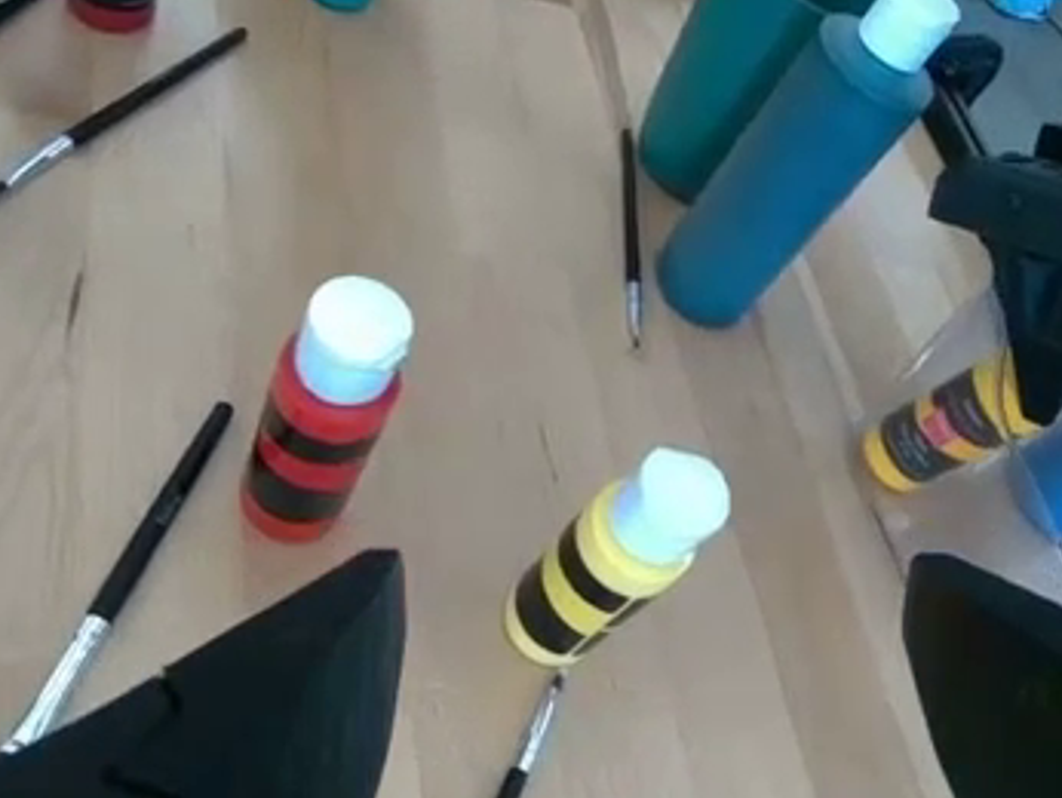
To make the centring error on the yellow-and-black paint bottle located at (x=940, y=437) worse, should the camera be rotated left or right?
a) right
b) left
b)

If a cloth is pulled across the picture starting from the left edge, which gets covered first: the red-and-black bottle located at (x=320, y=428) or the yellow bottle located at (x=609, y=572)?
a) the red-and-black bottle
b) the yellow bottle
a)

Turning the camera which way, right or left, would succeed in moving the yellow-and-black paint bottle located at (x=940, y=437) toward the centre of the frame?
a) right
b) left
a)

If a function returns true when its first argument is nearer the camera, does `check(the red-and-black bottle located at (x=320, y=428), the yellow-and-black paint bottle located at (x=940, y=437))` return true?
a) no
b) yes
b)

Of the two ends of the x-interval covering the red-and-black bottle located at (x=320, y=428) and the yellow bottle located at (x=609, y=572), which, right or left, is set by the yellow bottle located at (x=609, y=572)?
a) left
b) right
b)

